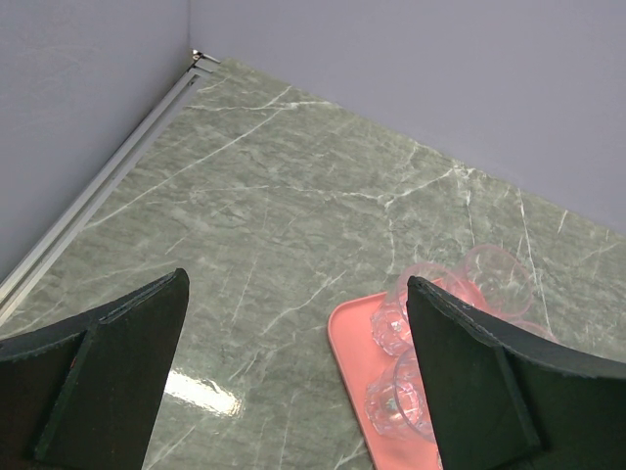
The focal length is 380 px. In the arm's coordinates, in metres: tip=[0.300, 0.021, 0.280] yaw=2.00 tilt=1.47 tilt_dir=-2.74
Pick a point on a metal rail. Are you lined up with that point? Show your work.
Metal rail: pixel (108, 181)
Where the gripper would land if lowered vertically: (228, 403)
Gap right in the image ≈ -0.178 m
Gap up in the image ≈ 0.244 m
Image right, in the arm's axes = (cos(yaw), sin(yaw)) = (cos(2.00), sin(2.00)) = (-0.416, 0.909)
Image up, in the arm's axes = (-sin(yaw), cos(yaw)) = (-0.909, -0.416)
Move = gap right × image right + gap up × image up = -0.178 × (-0.416, 0.909) + 0.244 × (-0.909, -0.416) = (-0.148, -0.263) m
Goal = tip + move = (0.300, 0.021) + (-0.148, -0.263) = (0.152, -0.242) m
Length of the move = √((-0.148)² + (-0.263)²) = 0.302 m
Lined up (within 0.02 m)? 0.302 ≥ 0.02, so no
